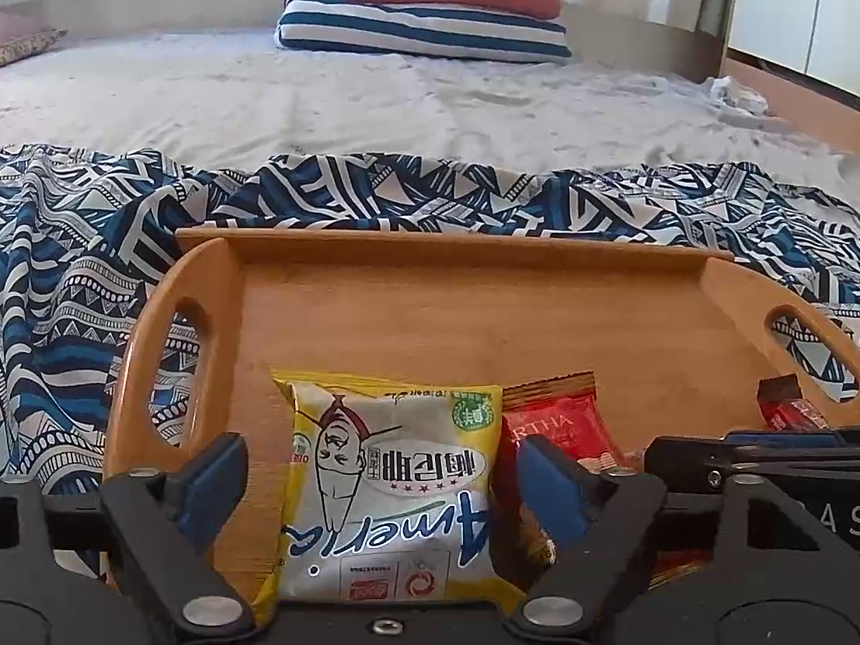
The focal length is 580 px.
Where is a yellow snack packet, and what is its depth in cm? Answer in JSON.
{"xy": [390, 497], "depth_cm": 15.2}
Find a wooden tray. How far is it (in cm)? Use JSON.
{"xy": [468, 310], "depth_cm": 30.1}
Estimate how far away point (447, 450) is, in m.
0.164
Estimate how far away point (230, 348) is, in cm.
25.2
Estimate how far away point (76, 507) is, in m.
0.086
